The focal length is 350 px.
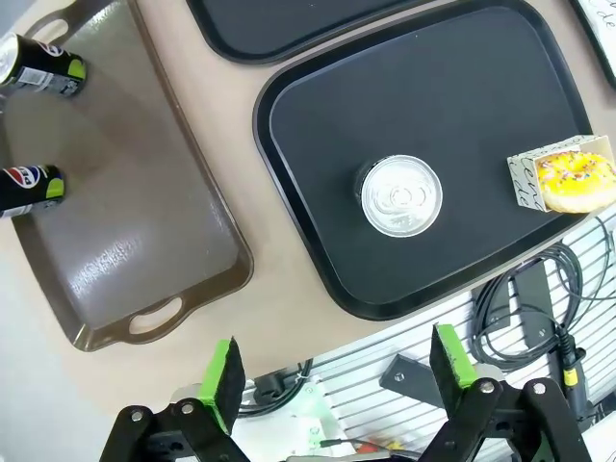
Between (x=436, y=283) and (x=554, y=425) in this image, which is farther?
(x=436, y=283)

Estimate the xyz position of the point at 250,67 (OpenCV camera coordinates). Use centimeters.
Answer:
(-6.3, -17.8, 30.6)

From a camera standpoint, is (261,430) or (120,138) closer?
(120,138)

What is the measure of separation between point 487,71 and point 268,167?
0.25 metres

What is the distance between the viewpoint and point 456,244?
341mm

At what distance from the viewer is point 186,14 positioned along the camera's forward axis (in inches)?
11.46

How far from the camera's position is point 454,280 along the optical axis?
348mm

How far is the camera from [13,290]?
379mm

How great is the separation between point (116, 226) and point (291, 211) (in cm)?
20.0

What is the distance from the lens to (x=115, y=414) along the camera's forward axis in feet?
1.38

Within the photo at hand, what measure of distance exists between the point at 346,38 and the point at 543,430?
0.34m

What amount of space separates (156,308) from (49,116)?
276mm

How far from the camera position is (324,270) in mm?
346

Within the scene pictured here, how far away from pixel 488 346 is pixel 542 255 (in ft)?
0.58

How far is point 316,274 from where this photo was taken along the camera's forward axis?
0.35 m

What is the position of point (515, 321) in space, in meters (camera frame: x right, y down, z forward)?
(0.341, 0.124, 0.517)

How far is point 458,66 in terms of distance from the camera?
29.6 cm

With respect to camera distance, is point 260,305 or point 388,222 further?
point 260,305

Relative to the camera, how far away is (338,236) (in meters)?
0.34

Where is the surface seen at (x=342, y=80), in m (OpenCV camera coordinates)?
(0.026, -0.161, 0.305)

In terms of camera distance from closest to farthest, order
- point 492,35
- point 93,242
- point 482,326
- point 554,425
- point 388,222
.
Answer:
point 554,425, point 388,222, point 492,35, point 93,242, point 482,326

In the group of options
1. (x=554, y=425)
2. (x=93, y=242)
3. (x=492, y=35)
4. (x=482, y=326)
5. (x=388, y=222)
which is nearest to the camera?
(x=554, y=425)

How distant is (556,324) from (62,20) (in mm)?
869
